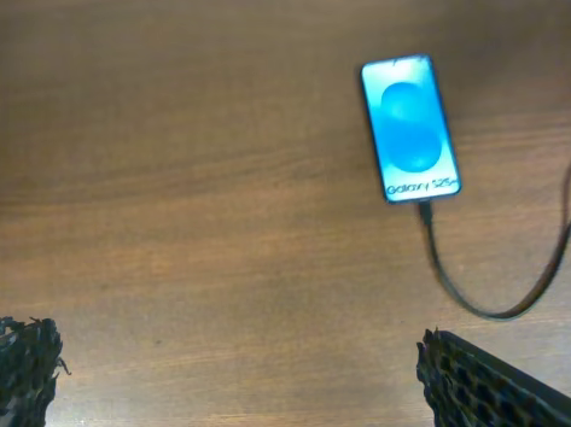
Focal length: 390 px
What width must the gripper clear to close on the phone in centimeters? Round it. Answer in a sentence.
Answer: The phone is approximately 8 centimetres in width.
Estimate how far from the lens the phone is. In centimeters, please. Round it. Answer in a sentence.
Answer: The distance from the camera to the phone is 40 centimetres.
